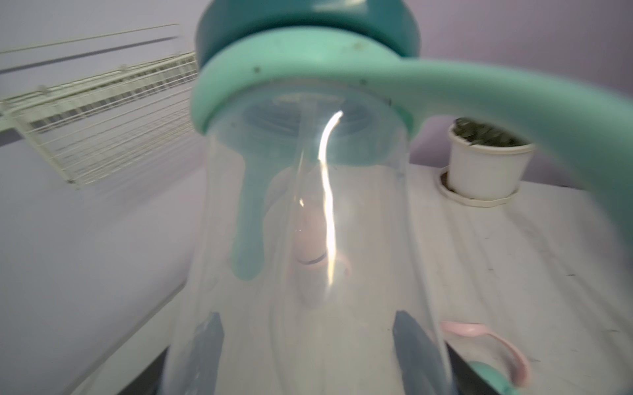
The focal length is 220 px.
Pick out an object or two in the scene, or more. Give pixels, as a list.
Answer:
- thin inner straw [284,269]

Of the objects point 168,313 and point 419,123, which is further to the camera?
point 168,313

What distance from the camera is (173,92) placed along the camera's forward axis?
0.427m

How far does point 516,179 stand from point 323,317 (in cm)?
54.5

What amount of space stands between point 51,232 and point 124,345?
0.235 m

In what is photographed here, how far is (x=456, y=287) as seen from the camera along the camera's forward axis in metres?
0.385

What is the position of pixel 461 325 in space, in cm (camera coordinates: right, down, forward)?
(22.6, 18.4, 33.4)

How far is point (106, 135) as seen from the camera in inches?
14.52

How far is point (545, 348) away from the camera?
0.301 m

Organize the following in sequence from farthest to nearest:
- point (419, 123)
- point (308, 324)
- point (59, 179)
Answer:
point (59, 179) → point (308, 324) → point (419, 123)

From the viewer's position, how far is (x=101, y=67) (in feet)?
1.131

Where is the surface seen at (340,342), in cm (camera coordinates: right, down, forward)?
(2.9, 13.7, 22.0)

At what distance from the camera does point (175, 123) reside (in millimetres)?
447

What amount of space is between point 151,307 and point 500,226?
764mm

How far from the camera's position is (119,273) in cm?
43.2

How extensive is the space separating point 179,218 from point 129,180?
0.120m

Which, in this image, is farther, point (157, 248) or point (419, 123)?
point (157, 248)

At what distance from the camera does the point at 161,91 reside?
411 mm
